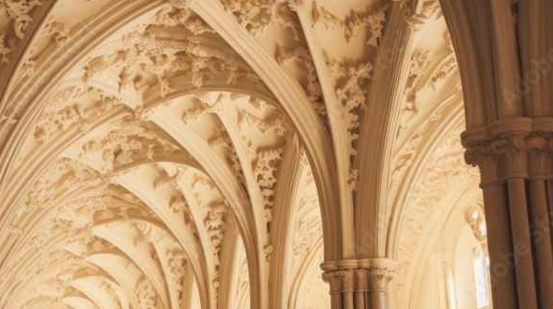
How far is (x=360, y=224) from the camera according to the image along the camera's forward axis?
12914mm

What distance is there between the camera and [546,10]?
7956mm

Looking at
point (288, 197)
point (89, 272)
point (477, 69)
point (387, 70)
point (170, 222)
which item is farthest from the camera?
point (89, 272)

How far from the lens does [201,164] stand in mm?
16572

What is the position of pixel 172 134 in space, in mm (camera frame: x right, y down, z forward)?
(-1964, -376, 16290)

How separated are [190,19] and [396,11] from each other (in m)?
3.14

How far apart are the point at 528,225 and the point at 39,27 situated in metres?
7.65

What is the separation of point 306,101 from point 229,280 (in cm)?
710

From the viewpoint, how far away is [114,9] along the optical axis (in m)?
12.6

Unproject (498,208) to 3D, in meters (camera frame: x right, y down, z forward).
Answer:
(1.99, 0.49, 7.61)

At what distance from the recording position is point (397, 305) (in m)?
20.8

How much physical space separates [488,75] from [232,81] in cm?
671

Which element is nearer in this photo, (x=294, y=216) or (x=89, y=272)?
(x=294, y=216)

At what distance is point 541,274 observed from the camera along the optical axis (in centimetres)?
719

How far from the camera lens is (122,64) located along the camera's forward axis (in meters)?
14.4

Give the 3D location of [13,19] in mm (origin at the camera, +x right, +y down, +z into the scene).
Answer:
(-3692, -1897, 12198)

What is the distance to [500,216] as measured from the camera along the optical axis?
7.59 metres

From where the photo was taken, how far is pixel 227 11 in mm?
12755

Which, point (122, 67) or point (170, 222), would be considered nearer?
point (122, 67)

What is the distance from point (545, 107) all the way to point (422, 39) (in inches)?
203

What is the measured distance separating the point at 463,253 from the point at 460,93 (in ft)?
22.4

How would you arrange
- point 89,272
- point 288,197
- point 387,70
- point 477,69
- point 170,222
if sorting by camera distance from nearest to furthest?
point 477,69 → point 387,70 → point 288,197 → point 170,222 → point 89,272
